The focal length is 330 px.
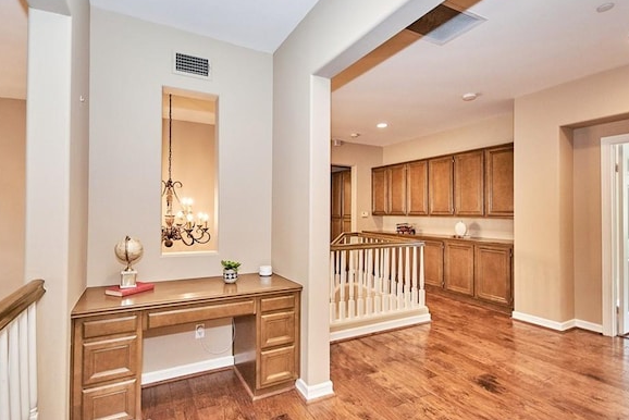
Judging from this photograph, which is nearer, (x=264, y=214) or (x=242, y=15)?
(x=242, y=15)

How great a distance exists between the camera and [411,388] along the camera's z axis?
2529 millimetres

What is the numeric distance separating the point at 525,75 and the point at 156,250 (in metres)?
3.95

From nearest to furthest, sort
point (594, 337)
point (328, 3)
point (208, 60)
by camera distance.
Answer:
point (328, 3)
point (208, 60)
point (594, 337)

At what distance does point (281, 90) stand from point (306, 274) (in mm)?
1566

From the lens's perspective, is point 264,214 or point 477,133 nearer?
point 264,214

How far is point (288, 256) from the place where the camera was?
8.72 ft

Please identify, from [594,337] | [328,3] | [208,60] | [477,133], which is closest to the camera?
[328,3]

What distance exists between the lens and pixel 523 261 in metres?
4.08

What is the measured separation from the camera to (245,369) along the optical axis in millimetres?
2526

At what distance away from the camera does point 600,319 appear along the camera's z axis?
3.73 meters

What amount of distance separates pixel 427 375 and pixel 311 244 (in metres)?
1.50

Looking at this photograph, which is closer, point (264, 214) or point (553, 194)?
point (264, 214)

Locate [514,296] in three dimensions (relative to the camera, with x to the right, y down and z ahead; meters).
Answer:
(2.52, 1.09, 4.23)

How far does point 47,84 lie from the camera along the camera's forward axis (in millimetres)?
1609

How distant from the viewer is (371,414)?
7.26 feet

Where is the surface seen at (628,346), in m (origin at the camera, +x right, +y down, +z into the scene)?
(3.12, 1.36, 3.37)

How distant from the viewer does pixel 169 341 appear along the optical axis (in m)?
2.58

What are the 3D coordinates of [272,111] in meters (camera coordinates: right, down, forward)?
(-0.39, -0.90, 2.95)

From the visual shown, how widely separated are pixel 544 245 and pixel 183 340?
3979mm

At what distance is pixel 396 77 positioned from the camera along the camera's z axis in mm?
3466

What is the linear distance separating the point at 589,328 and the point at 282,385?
360 cm

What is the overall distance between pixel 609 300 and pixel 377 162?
14.1 feet
